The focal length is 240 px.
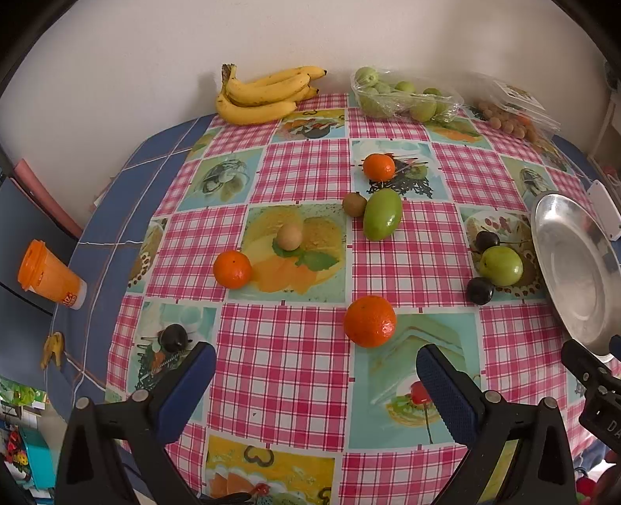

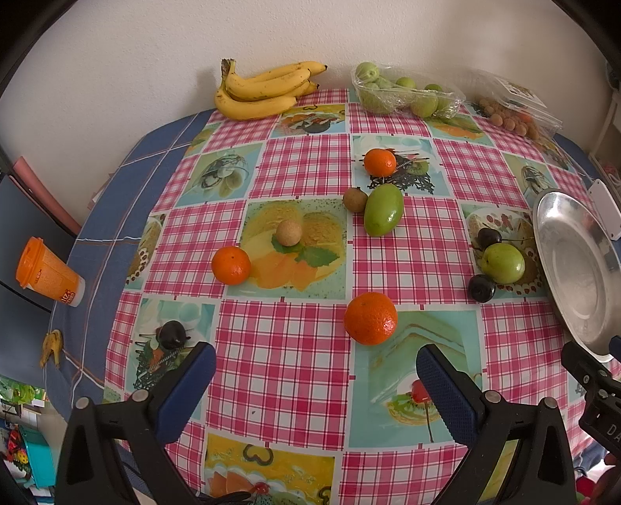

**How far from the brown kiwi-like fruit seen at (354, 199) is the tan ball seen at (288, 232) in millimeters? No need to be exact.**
72 millimetres

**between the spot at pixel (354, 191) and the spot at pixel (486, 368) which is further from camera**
The spot at pixel (354, 191)

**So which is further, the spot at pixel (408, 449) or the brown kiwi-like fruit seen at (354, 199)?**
The brown kiwi-like fruit seen at (354, 199)

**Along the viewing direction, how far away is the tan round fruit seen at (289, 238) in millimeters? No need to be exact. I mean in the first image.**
229 millimetres

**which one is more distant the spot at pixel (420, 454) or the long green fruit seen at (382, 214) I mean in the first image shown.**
The long green fruit seen at (382, 214)

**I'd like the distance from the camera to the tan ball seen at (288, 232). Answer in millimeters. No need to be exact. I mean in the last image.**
224 millimetres

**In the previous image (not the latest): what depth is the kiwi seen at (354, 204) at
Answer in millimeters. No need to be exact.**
235 millimetres

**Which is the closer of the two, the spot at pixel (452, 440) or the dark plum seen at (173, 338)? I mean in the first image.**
The spot at pixel (452, 440)

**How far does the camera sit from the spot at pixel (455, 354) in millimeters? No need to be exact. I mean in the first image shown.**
163 millimetres

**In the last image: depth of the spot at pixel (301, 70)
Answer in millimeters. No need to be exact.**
342 millimetres

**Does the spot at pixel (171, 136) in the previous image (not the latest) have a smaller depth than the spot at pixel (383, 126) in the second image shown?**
No

